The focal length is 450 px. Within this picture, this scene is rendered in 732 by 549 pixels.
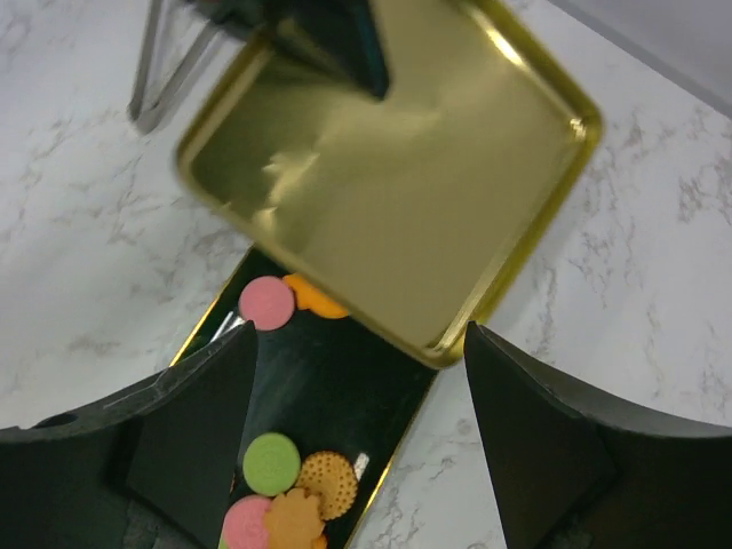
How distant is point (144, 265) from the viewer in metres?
0.379

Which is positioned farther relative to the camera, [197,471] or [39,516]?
[197,471]

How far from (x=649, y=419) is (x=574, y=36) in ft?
1.700

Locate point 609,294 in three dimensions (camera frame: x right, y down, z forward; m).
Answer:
(0.222, 0.017, 0.403)

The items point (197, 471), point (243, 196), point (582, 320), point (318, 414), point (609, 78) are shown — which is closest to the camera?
point (197, 471)

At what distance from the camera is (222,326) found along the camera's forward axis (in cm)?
36.5

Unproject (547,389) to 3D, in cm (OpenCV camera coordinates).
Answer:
(3.7, 2.3, 9.0)

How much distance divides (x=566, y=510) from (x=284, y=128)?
7.27 inches

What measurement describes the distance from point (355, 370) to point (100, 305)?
218 mm

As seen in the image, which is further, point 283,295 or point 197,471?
point 283,295

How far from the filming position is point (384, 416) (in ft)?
1.175

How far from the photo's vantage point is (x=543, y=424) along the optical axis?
85mm

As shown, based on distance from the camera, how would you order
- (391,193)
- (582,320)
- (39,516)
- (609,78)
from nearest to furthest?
1. (39,516)
2. (391,193)
3. (582,320)
4. (609,78)

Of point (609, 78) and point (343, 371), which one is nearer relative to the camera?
point (343, 371)

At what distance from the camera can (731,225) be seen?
0.430m

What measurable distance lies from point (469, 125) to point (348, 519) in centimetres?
28.6

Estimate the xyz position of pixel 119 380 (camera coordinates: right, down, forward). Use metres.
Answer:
(-0.196, 0.084, 0.356)

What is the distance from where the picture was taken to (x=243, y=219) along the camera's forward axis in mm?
201

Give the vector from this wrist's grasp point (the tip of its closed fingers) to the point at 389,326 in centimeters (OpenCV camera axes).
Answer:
(1.5, 0.6, 8.6)

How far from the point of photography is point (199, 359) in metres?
0.112

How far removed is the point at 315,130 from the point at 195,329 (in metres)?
0.209

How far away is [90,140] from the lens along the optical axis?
403mm

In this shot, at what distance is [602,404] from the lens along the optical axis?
82 mm

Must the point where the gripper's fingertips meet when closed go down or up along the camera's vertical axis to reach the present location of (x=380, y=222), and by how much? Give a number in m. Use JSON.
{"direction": "up", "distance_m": 0.048}

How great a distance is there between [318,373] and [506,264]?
7.17 inches

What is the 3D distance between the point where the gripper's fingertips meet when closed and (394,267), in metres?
0.092

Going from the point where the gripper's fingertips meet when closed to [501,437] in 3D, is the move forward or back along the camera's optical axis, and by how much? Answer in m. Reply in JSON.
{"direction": "back", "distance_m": 0.038}
